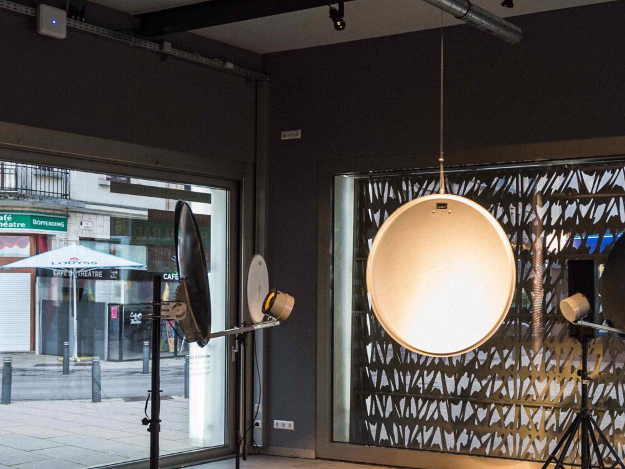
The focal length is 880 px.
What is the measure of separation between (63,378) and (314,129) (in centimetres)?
289

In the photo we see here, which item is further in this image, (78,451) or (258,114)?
(258,114)

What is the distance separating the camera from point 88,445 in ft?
21.7

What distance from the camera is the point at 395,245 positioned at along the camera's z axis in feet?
10.0

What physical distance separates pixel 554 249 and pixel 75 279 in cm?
354

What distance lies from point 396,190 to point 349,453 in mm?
2219

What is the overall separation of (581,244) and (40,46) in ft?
13.3

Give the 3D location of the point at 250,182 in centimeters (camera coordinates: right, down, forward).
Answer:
(-53, -44, 779)

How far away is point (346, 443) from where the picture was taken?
24.0ft

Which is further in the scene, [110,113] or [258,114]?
[258,114]

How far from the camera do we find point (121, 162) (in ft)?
22.2

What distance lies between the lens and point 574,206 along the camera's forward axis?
21.2 ft

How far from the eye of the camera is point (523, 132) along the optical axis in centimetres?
660

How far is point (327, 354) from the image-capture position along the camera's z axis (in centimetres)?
741

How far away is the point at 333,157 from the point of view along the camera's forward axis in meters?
7.49

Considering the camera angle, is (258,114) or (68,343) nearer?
(68,343)

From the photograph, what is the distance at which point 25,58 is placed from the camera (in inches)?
241

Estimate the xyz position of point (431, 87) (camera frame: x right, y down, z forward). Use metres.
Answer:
(0.96, -1.16, 7.03)

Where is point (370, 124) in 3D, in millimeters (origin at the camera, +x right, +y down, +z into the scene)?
(490, -892, 7313)

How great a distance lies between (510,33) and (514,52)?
2.63 ft

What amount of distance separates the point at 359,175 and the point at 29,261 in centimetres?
272
